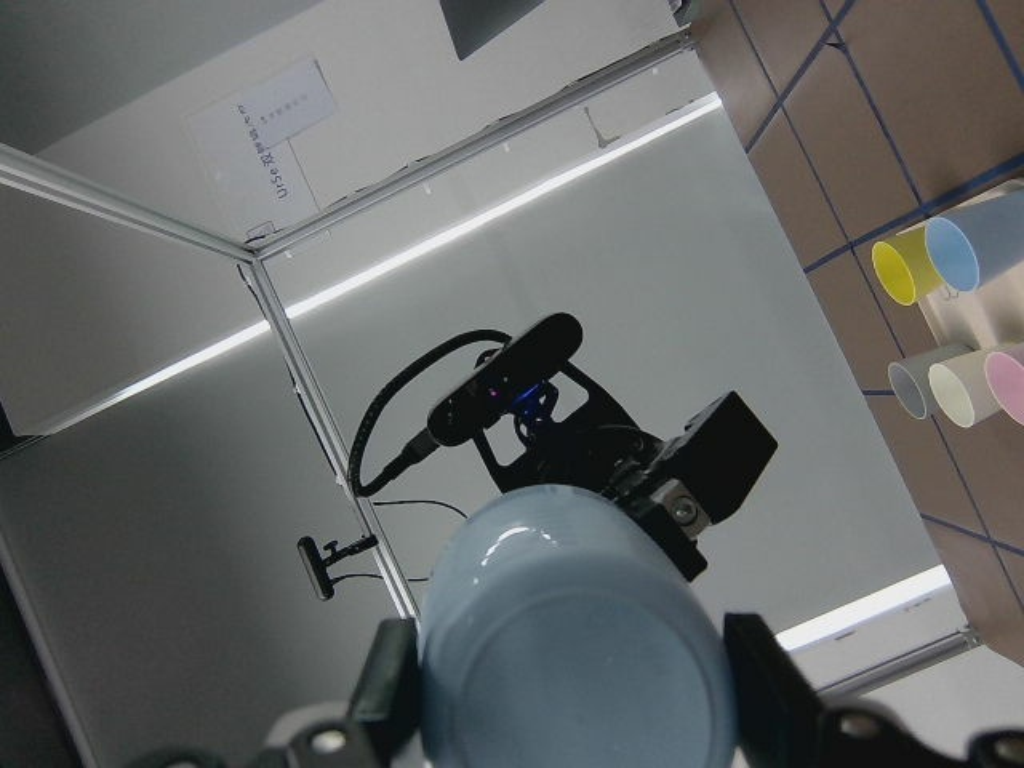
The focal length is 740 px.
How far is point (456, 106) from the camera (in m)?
2.630
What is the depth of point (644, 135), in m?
2.482
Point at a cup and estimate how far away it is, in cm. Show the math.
Location: (976, 240)
Edges: (970, 205), (991, 279)
Span in pixels = √((991 − 970)² + (279 − 205)²) = 77 px
Physical span ≈ 6.9 cm
Depth = focal length × physical span ÷ span in pixels = 740 × 6.9 ÷ 77 = 66.3 cm
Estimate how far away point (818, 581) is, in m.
2.445
